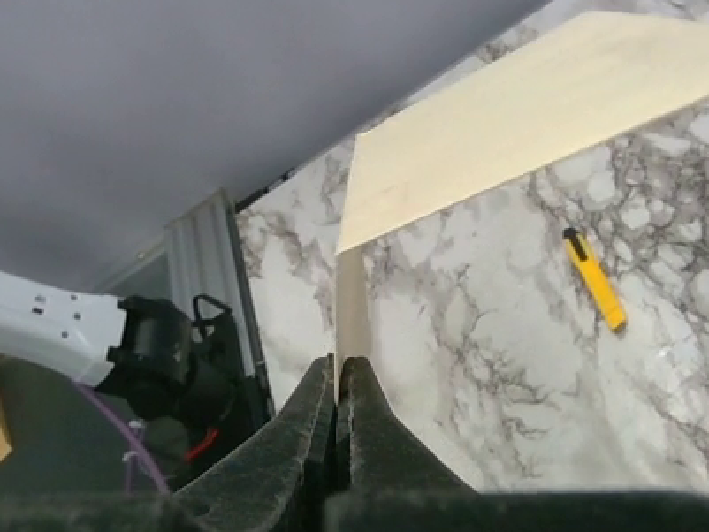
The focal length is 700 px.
Find the real distance, not the image one, between the spot at (342, 405) and the spot at (621, 456). No need to be exact. Tell me briefly. Answer: Straight line: 0.41 m.
What's the z-distance of the spot at (504, 433) from the camera? No need to be exact. Tell me briefly. Answer: 0.52 m.
What's the distance between the spot at (92, 241) and the spot at (248, 48)? No need to be exact. Tell me briefly. Answer: roughly 0.32 m
Along the camera's viewing axis, how much farther is the spot at (57, 389) than the spot at (621, 456)? No need to be exact. Answer in a sentence. Answer: My estimate is 0.38 m.
Compute the norm of the vector from the spot at (504, 433) to the spot at (57, 389). No need to be exact. Answer in a sentence. Answer: They're about 0.58 m apart.
What's the distance from my viewpoint to the spot at (342, 405)? No need to be exact. Answer in a sentence. Answer: It's 0.11 m away.
From the camera, how far is the spot at (411, 68)? No need to be exact. Tell me briefly. Answer: About 0.80 m from the camera.
